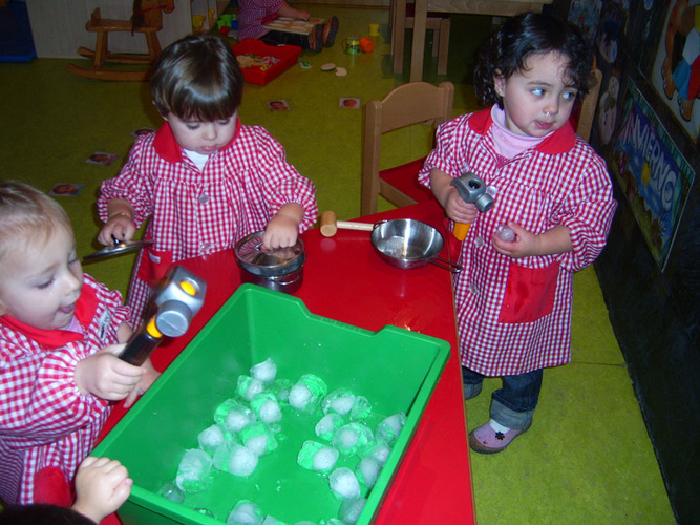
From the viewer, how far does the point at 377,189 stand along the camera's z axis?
6.07 feet

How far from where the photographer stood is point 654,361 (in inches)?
67.9

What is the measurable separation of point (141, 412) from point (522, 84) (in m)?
0.92

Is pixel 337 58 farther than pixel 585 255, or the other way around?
pixel 337 58

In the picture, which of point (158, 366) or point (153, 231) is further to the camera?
point (153, 231)

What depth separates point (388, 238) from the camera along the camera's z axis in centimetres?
124

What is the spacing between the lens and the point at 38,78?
3705mm

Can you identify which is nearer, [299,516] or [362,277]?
[299,516]

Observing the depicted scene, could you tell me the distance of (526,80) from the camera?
44.5 inches

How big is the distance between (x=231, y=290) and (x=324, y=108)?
101 inches

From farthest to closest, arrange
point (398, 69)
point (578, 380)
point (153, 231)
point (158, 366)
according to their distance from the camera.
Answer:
point (398, 69)
point (578, 380)
point (153, 231)
point (158, 366)

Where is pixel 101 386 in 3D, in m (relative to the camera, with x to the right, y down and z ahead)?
(-0.34, 0.17, 0.77)

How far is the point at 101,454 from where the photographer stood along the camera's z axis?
0.73m

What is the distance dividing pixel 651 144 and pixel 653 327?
1.93 feet

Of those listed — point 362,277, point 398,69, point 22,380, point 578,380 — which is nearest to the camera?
point 22,380

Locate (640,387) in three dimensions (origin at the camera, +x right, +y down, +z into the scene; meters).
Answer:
(0.93, 0.40, 1.81)

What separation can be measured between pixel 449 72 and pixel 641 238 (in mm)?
2461

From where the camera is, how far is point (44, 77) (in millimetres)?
3719

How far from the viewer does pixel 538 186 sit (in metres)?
1.22

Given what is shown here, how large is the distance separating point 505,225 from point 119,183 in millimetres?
887

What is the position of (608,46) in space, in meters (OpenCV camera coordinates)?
(1.11, -0.93, 2.43)

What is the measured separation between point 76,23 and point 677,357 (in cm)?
406

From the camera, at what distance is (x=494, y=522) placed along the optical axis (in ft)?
4.92
